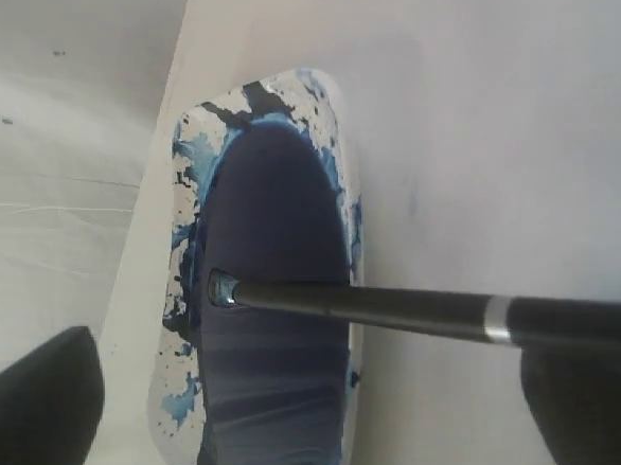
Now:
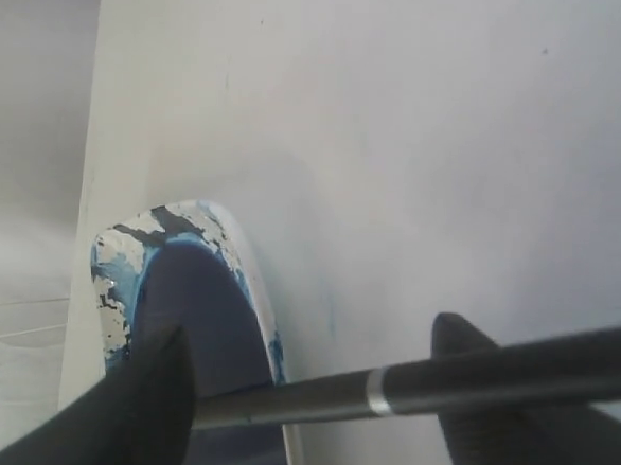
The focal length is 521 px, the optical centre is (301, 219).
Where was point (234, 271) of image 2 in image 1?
[319, 149]
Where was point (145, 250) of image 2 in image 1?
[227, 132]
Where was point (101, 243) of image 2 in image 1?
[186, 120]
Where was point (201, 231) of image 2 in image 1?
[291, 109]
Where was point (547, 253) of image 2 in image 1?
out of view
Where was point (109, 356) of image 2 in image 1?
[177, 230]
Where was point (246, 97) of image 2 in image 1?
out of view
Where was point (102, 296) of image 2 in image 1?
[178, 173]
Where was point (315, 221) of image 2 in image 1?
[415, 105]
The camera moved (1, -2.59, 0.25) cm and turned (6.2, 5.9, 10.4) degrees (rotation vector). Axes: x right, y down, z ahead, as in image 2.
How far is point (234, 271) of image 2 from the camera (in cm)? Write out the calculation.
In image 1: (319, 149)
Lens distortion: small
Without the rotation = (319, 149) rotated by (-6.2, -5.9, -10.4) degrees = (258, 208)
Parallax in y = 208 - 271 = -63 px
Pixels from centre = 208 - 219 = -11 px
Depth = (focal length * move down - pixels from centre * move ahead) / parallax = (521 * (-2.59) - (-11) * 0.25) / (-63) = (-1349.39 - (-2.75)) / (-63) = -1346.64 / (-63) = 21.4 cm
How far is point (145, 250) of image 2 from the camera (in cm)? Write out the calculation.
In image 1: (227, 132)
Lens distortion: small
Without the rotation = (227, 132) rotated by (-6.2, -5.9, -10.4) degrees = (163, 207)
Parallax in y = 207 - 250 = -43 px
Pixels from centre = 207 - 219 = -12 px
Depth = (focal length * move down - pixels from centre * move ahead) / parallax = (521 * (-2.59) - (-12) * 0.25) / (-43) = (-1349.39 - (-3)) / (-43) = -1346.39 / (-43) = 31.3 cm
